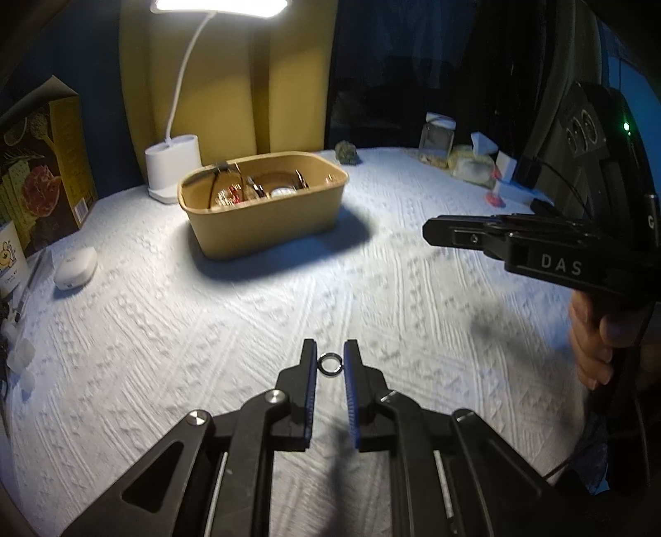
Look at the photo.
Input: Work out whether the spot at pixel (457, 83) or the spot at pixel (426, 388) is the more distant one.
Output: The spot at pixel (457, 83)
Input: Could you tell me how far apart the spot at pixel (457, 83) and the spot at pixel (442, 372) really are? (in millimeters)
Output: 702 mm
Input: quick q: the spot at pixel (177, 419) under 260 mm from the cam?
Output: Yes
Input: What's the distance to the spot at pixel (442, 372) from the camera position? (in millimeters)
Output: 156 mm
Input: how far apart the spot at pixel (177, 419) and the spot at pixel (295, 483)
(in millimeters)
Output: 78 mm
